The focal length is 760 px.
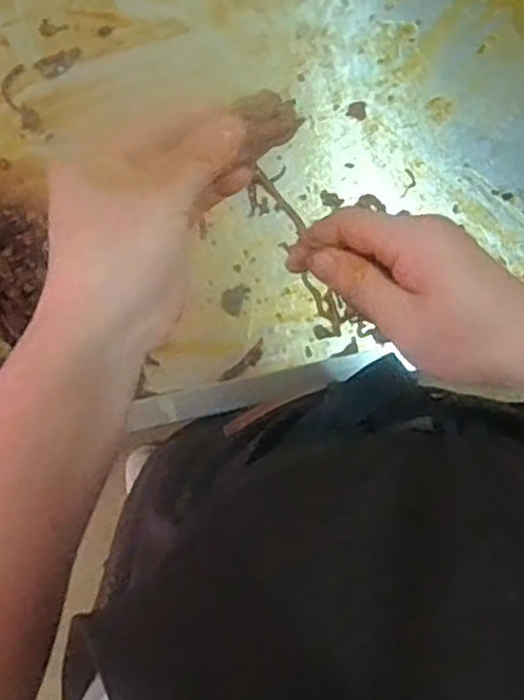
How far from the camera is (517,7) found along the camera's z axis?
33.58 inches

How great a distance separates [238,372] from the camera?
2.680ft

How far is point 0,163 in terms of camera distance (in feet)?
2.710

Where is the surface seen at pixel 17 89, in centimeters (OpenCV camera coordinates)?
(-28.6, -30.5, 83.8)

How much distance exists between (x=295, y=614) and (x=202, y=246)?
23.71 inches

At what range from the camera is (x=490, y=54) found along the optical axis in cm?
84.7

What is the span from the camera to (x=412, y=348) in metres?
0.359

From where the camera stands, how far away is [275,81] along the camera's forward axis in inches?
33.04

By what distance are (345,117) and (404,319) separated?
0.553m

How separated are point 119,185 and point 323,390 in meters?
0.203

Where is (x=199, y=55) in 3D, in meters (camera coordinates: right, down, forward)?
(-0.072, -0.343, 0.832)

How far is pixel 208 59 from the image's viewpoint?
0.832 m

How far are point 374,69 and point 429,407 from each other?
21.44 inches

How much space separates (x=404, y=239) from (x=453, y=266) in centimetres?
2.5

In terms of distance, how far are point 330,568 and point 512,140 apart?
68.2cm

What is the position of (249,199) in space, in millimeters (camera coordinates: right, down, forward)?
(-14, -172, 836)

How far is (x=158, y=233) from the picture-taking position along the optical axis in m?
0.326

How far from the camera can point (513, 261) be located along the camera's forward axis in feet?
2.746
